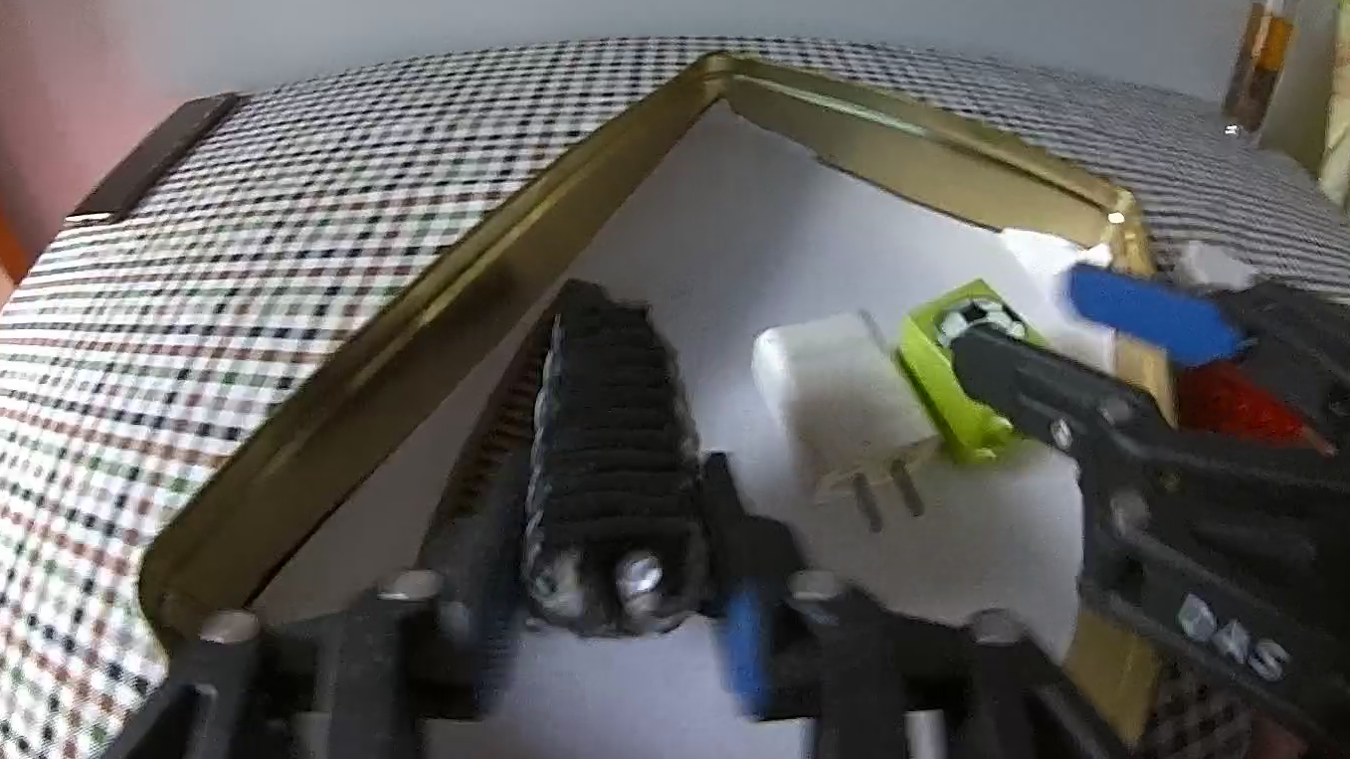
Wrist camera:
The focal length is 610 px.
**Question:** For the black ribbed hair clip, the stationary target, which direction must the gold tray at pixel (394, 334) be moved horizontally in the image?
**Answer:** right

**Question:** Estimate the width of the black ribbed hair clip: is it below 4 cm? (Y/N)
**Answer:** Y.

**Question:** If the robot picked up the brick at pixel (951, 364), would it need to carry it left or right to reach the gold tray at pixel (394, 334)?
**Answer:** left

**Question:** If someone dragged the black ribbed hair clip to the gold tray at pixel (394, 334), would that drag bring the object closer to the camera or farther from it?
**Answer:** farther

